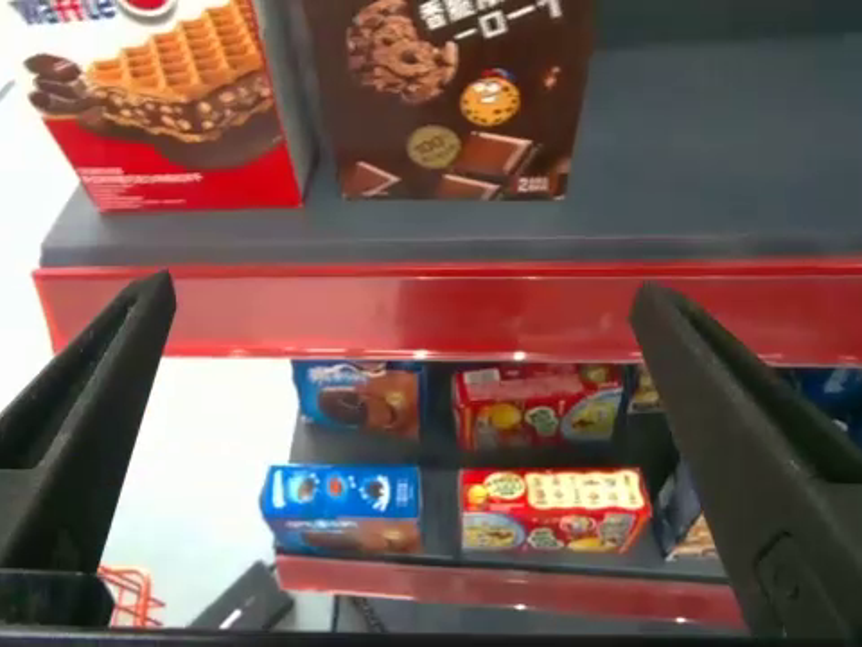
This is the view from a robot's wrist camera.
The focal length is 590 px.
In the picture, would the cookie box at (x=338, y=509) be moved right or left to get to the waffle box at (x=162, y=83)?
left

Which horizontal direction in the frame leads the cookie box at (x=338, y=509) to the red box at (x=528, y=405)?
right

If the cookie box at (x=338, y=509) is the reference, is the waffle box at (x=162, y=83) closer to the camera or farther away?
closer

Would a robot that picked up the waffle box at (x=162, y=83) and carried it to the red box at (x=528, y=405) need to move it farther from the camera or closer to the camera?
farther

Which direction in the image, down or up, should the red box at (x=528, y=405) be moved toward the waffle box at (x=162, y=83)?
up

